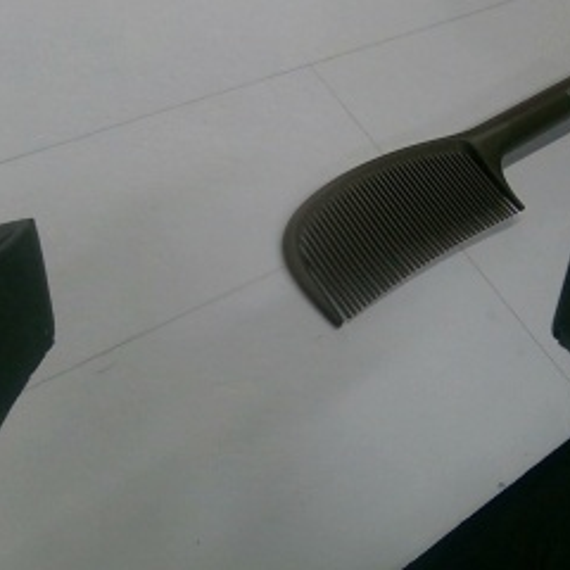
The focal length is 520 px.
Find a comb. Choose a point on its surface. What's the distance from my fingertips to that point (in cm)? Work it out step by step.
Where the fingertips would meet: at (293, 262), depth: about 10.8 cm
Comb: at (404, 207), depth: about 21.9 cm
Ahead = object depth - fingertip depth = 21.9 - 10.8 = 11.1 cm
Right of the fingertips: about 5.2 cm
Down from the fingertips: about -2.8 cm
Distance = sqrt(ahead^2 + right^2 + down^2) = sqrt(11.1^2 + 5.2^2 + (-2.8)^2) = 12.6 cm
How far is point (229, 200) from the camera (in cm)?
21.4
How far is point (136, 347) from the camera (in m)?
0.180
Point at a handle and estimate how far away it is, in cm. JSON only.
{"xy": [499, 136], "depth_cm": 23.5}
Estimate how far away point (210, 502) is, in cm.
16.1
